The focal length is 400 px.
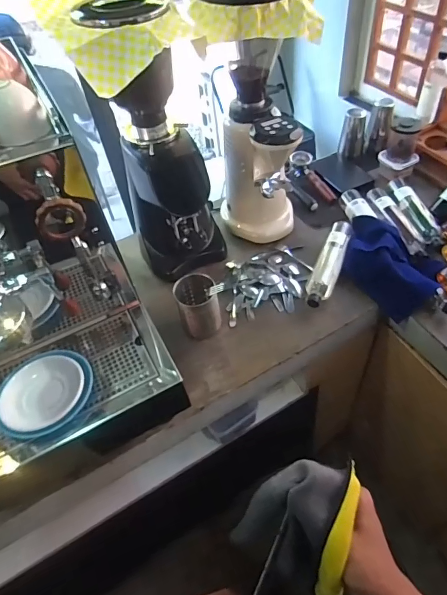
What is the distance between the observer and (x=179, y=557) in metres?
1.416

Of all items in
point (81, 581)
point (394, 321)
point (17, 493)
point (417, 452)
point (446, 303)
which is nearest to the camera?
point (17, 493)

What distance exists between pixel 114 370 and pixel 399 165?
3.427 ft

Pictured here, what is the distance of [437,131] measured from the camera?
1.234 m

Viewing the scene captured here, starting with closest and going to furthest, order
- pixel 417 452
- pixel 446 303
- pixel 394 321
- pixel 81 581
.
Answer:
pixel 446 303, pixel 394 321, pixel 417 452, pixel 81 581

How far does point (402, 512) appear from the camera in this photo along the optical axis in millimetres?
1484

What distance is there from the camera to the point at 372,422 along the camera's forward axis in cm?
132.0

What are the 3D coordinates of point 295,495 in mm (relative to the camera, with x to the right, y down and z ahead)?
(77, 207, 424)

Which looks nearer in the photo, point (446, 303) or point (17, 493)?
point (17, 493)

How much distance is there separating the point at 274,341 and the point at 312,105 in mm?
1424

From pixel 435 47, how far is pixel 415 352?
3.291 feet

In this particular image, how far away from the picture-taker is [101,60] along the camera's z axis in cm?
68.4

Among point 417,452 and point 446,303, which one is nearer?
point 446,303

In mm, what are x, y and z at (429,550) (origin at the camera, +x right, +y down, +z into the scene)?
(746, 911, 1432)

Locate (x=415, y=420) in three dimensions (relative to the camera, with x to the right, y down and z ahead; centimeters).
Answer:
(53.8, 33.9, 109.5)

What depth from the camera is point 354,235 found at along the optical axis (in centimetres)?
105.7

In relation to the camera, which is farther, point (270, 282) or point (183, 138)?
point (270, 282)

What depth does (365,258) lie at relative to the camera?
0.994 m

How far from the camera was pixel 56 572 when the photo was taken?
5.349ft

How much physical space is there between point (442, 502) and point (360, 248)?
2.541 feet

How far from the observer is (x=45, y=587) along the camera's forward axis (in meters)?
1.596

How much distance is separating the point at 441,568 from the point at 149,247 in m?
1.497

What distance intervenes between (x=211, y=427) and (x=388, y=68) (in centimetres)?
146.0
